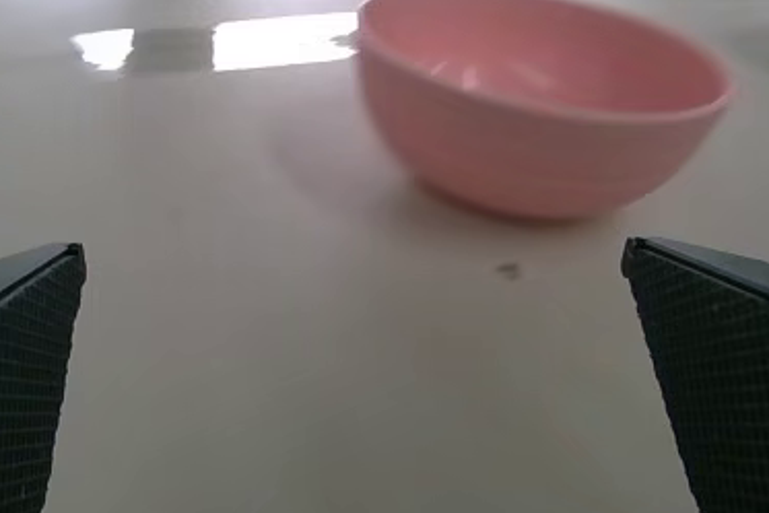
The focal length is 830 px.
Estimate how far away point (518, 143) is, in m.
0.242
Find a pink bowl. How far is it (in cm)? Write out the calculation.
Position in the image: (537, 106)
Edge pixels: (362, 83), (710, 129)
Size in pixels = √((710 − 362)² + (129 − 83)²) = 351 px
Real size ≈ 10.7 cm
Depth = focal length × real size ÷ size in pixels = 830 × 10.7 ÷ 351 = 25.3 cm
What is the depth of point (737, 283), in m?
0.081
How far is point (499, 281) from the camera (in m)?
0.253
